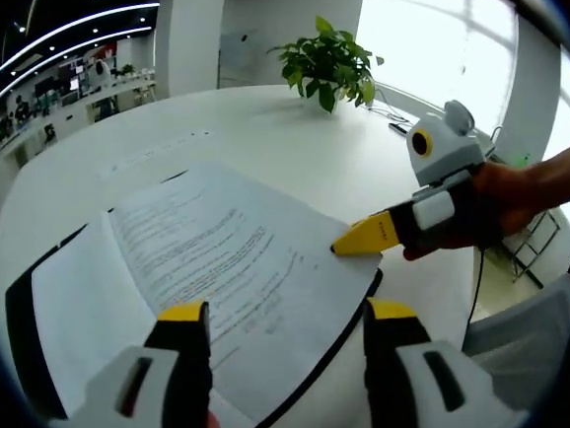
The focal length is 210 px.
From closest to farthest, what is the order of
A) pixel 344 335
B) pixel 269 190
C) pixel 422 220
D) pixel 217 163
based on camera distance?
pixel 422 220 < pixel 344 335 < pixel 269 190 < pixel 217 163

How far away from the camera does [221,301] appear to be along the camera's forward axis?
163 millimetres

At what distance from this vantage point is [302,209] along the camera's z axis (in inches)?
10.61

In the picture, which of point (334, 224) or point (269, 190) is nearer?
point (334, 224)

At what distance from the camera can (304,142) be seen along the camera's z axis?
1.484 feet

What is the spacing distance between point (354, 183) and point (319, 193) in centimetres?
8.3

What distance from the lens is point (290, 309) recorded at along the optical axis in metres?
0.165

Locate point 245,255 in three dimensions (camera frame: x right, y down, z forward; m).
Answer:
(-0.040, 0.042, 0.202)

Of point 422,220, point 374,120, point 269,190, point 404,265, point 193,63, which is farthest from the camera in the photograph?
point 193,63

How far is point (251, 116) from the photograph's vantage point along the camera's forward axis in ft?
1.848

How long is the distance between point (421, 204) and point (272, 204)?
18.3 cm

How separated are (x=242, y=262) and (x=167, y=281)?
0.252ft

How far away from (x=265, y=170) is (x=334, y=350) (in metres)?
0.283

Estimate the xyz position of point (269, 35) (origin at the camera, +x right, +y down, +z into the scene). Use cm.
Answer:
(-21.2, -238.2, 202.2)

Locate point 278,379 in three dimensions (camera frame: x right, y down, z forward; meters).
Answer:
(-0.005, 0.124, 0.119)

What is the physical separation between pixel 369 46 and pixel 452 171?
241.2 cm

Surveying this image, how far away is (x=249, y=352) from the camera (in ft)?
0.437

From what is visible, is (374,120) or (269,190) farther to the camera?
(374,120)

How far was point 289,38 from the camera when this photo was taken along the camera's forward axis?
6.318 feet

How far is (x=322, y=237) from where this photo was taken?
23.1cm

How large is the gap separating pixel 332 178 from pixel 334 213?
0.094 meters

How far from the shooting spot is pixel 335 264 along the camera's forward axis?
0.202 m

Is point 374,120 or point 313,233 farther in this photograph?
point 374,120
